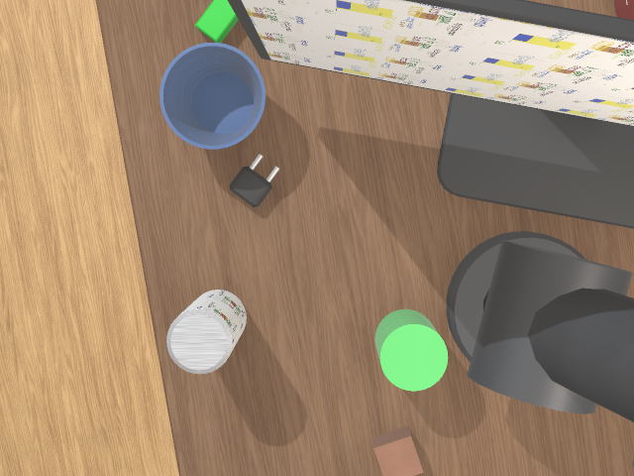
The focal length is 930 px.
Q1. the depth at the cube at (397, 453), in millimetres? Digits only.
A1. 842

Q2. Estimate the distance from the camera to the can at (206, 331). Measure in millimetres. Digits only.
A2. 738

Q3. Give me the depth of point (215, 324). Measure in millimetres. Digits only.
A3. 737

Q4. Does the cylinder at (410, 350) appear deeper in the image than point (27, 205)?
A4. no

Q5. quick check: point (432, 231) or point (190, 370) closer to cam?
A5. point (190, 370)

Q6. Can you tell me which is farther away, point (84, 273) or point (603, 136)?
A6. point (84, 273)

